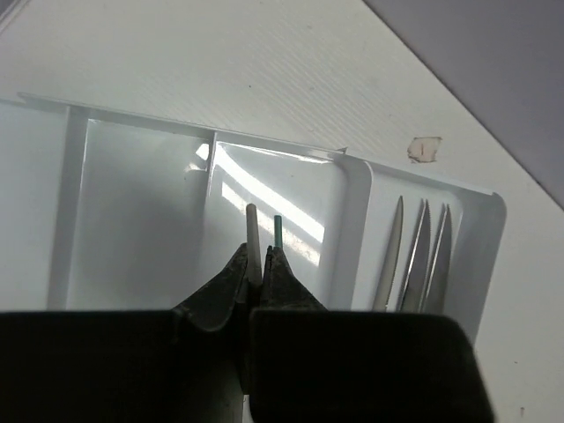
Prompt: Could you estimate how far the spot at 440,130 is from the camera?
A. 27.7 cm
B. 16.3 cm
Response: A

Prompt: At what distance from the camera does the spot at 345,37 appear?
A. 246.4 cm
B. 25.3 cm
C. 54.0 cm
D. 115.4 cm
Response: B

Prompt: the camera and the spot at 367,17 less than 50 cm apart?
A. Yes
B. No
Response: A

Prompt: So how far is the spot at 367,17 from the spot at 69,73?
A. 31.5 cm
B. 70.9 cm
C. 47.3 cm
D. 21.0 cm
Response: D

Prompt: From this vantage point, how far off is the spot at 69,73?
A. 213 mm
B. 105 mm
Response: A

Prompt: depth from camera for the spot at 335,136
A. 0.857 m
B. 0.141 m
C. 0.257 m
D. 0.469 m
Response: C

